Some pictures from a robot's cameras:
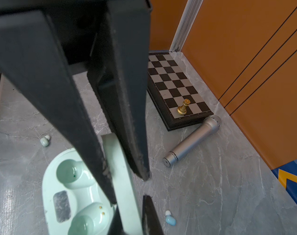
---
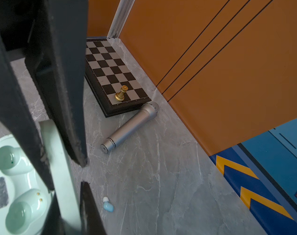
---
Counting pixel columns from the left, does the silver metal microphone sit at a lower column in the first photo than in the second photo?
No.
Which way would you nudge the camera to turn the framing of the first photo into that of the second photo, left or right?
Right.
